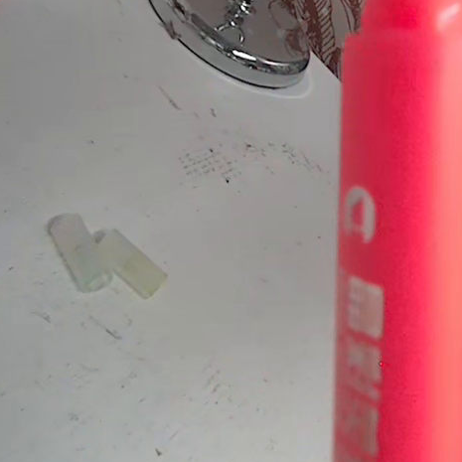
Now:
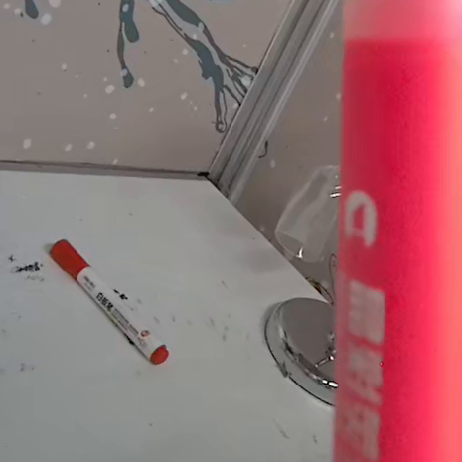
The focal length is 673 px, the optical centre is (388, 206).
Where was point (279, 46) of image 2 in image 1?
out of view
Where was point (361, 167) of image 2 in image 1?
moved
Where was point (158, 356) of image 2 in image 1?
out of view
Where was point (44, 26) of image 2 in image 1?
out of view
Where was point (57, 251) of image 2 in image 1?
out of view
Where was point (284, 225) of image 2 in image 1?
out of view
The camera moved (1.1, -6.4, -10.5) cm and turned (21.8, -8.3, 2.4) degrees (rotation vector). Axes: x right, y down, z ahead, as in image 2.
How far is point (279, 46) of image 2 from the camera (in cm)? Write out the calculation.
In image 1: out of view, so can't triangulate
Depth ≈ 91.7 cm
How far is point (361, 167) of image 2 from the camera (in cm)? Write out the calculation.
In image 1: it moved, so can't triangulate
Depth ≈ 6.1 cm
